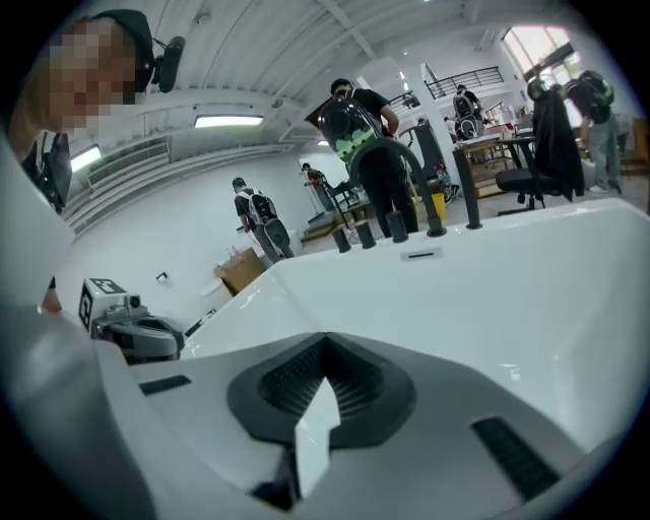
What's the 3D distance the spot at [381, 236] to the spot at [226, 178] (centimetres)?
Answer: Roughly 308.9 centimetres in a straight line.
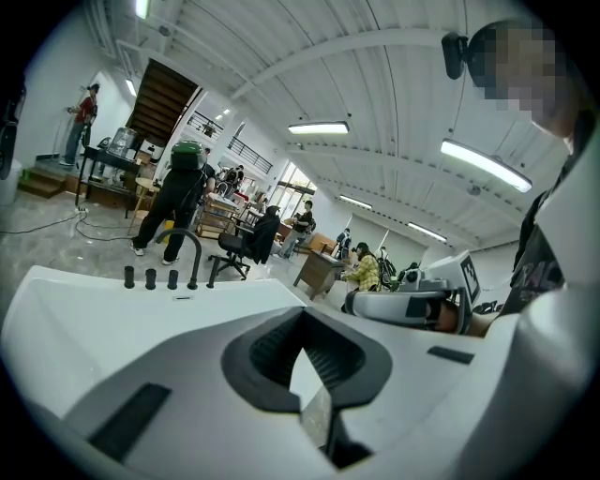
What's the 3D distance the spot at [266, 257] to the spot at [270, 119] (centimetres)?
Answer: Roughly 278.5 centimetres in a straight line.
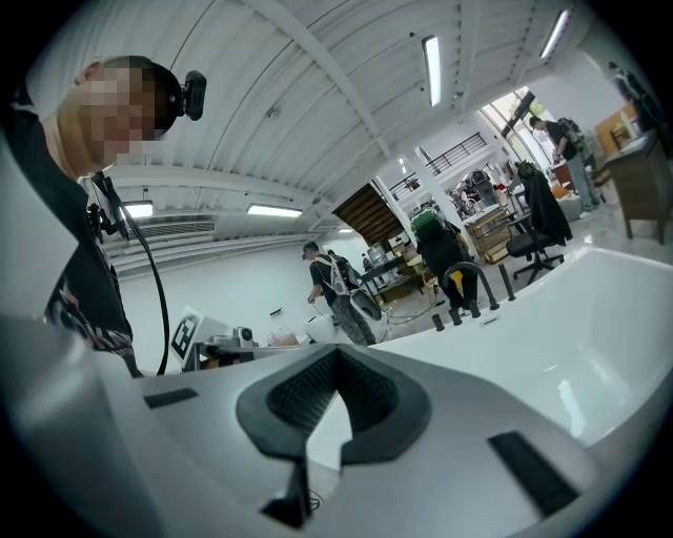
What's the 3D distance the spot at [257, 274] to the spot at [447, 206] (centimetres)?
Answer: Roughly 381.8 centimetres in a straight line.
